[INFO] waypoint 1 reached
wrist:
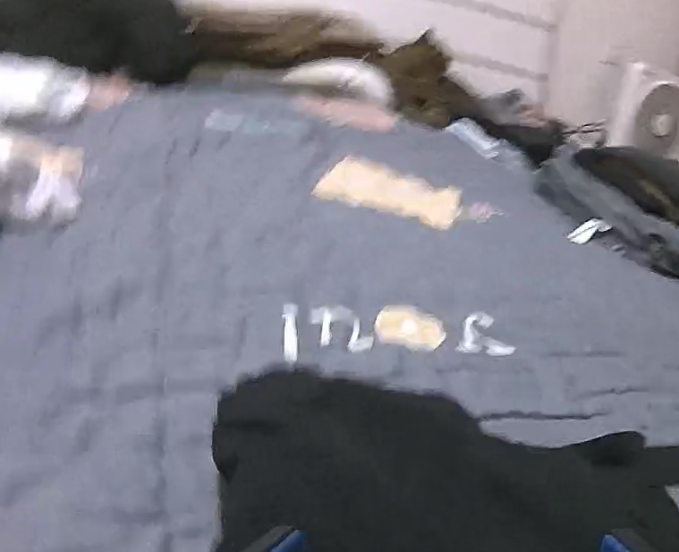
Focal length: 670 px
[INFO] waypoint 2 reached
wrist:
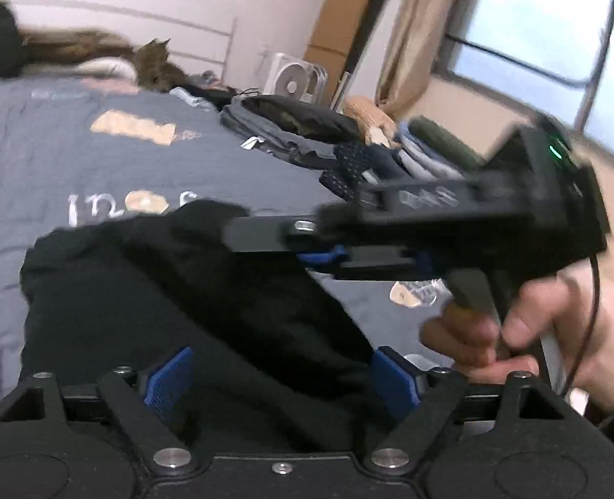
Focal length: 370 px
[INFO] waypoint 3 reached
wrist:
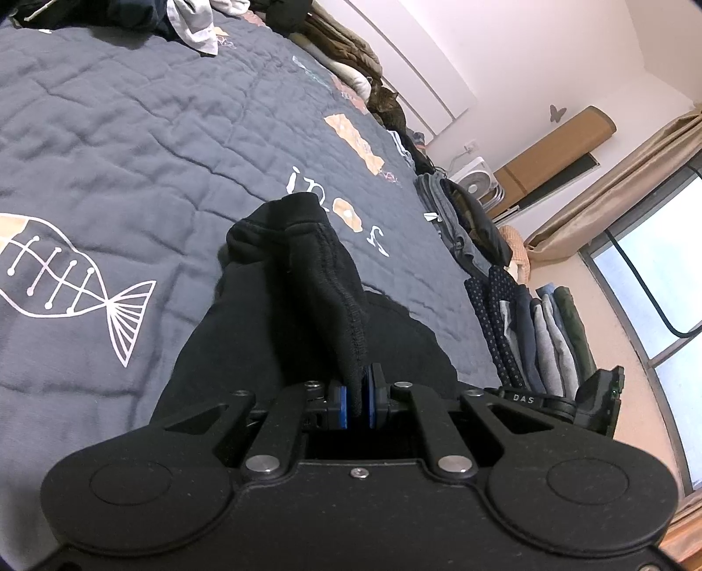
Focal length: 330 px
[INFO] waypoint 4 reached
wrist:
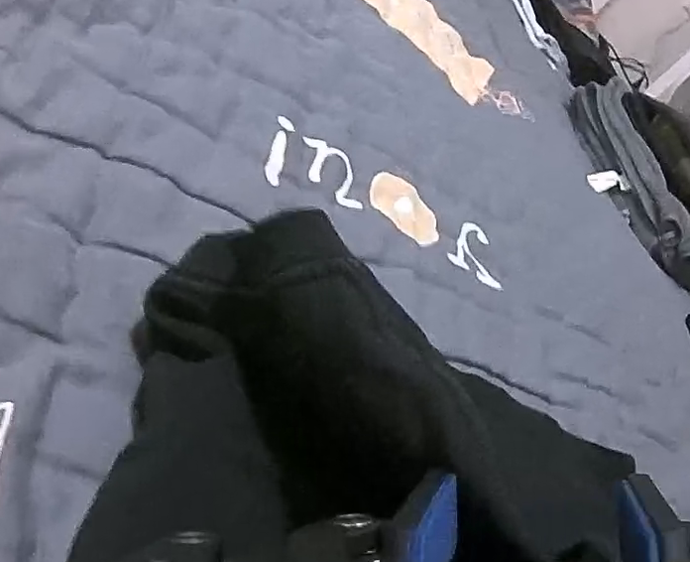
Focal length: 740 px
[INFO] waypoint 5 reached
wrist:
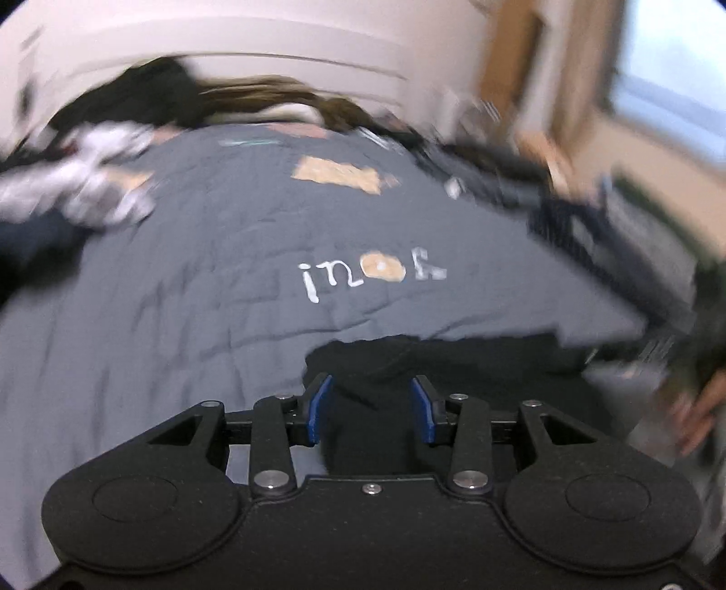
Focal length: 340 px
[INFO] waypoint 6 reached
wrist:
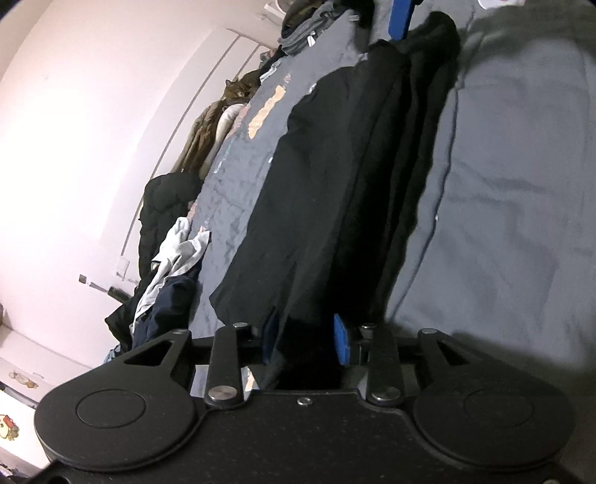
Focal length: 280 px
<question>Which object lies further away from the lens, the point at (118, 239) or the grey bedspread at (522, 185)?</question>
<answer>point at (118, 239)</answer>
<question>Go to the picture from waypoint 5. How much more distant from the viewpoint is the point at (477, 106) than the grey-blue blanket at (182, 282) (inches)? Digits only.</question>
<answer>51.3</answer>
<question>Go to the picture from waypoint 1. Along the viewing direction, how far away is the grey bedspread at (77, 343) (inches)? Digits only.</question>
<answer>17.7</answer>
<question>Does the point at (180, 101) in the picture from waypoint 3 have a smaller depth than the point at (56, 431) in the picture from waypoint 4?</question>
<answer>no</answer>
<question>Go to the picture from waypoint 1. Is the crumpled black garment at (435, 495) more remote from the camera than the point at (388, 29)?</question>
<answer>no</answer>
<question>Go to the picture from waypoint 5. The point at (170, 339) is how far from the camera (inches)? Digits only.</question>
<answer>9.8</answer>
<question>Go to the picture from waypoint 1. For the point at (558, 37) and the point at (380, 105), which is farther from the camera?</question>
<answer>point at (558, 37)</answer>
